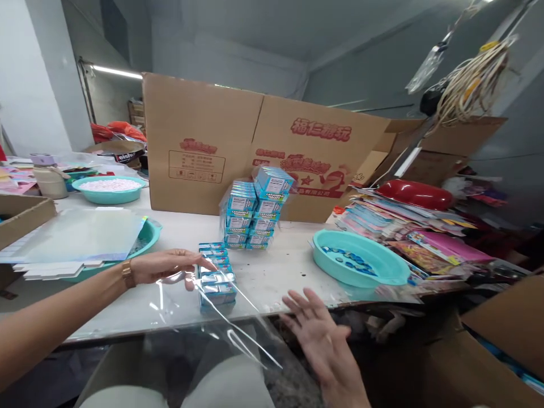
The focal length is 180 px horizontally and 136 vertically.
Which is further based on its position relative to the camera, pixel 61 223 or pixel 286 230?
pixel 286 230

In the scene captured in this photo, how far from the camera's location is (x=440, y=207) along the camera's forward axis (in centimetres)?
89.7

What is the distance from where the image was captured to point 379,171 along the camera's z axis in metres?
1.33

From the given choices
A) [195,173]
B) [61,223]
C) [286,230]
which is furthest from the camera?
[286,230]

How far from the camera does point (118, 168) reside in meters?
1.36

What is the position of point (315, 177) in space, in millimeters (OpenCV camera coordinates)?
(203, -172, 906)

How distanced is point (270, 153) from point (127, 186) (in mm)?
822

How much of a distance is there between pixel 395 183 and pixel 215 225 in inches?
34.84

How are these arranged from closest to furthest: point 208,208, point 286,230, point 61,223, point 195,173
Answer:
1. point 61,223
2. point 195,173
3. point 208,208
4. point 286,230

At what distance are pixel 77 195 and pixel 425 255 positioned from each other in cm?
163.1

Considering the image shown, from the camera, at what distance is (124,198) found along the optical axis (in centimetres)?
78.6

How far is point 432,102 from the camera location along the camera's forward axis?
92.9 cm

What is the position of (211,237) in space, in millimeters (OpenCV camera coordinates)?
(-268, 194, 743)

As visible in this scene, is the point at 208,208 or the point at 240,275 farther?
the point at 208,208

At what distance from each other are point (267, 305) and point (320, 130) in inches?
32.94

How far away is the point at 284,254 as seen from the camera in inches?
28.65

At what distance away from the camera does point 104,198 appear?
73.0 cm

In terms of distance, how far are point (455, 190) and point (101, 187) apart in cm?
344.2

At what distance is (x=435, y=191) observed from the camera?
2.888 ft

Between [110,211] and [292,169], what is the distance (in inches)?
30.40

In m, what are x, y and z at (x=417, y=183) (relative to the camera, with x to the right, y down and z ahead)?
(0.623, -0.117, 0.905)

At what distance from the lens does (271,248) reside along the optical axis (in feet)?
2.40

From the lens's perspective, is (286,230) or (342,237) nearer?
(342,237)
